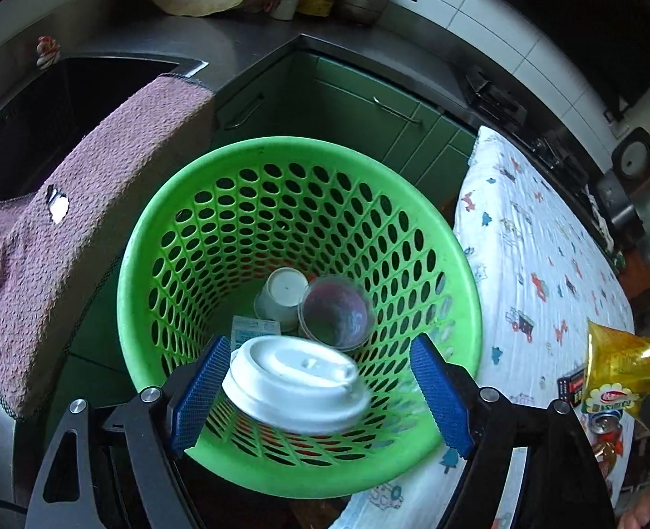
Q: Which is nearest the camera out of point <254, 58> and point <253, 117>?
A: point <254, 58>
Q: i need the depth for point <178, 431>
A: approximately 0.062 meters
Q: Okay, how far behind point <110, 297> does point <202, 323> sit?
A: approximately 0.101 meters
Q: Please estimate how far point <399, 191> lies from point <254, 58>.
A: approximately 0.334 meters
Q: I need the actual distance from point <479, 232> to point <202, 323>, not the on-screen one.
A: approximately 0.365 meters
